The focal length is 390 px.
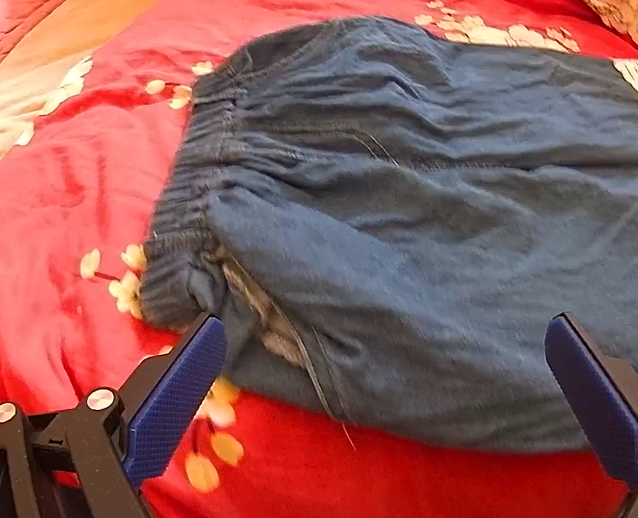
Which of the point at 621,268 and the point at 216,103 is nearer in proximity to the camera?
the point at 621,268

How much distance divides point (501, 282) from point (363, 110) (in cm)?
13.6

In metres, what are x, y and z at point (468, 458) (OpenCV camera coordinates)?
(0.058, 0.085, 0.142)

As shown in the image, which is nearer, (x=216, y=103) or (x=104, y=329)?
(x=104, y=329)

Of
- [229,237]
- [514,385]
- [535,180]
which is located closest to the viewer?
[514,385]

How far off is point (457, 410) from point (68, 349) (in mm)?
179

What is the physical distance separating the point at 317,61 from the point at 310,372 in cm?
22.2

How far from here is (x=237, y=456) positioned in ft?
0.473

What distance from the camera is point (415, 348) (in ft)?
0.451

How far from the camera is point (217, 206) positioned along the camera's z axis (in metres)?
0.175

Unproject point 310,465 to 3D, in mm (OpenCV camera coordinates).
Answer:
(-6, 83, 144)

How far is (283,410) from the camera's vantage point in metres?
0.151

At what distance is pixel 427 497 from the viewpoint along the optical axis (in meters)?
0.140

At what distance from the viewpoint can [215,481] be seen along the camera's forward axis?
14.0 cm

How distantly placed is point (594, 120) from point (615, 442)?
0.311 metres

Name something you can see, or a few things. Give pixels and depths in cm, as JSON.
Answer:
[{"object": "red floral blanket", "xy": [64, 200], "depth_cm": 21.7}]

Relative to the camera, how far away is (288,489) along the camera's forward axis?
14.1 centimetres

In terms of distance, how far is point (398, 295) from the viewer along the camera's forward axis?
0.151 m
